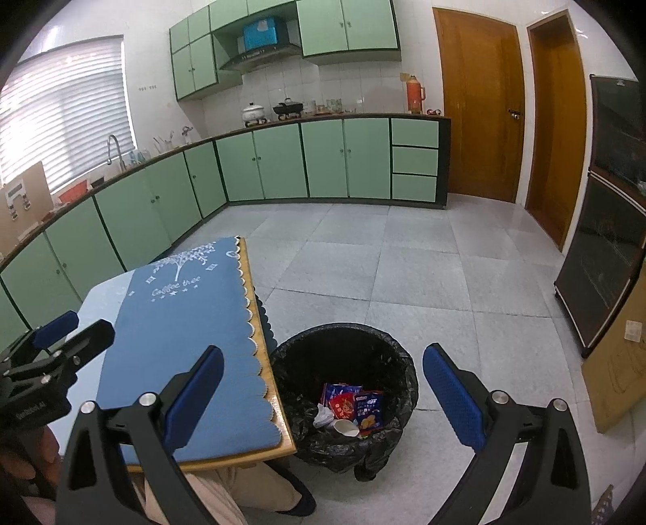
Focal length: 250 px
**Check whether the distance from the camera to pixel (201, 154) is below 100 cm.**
No.

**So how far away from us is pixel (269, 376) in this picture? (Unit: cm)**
31 cm.

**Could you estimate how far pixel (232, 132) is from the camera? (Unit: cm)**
194 cm.

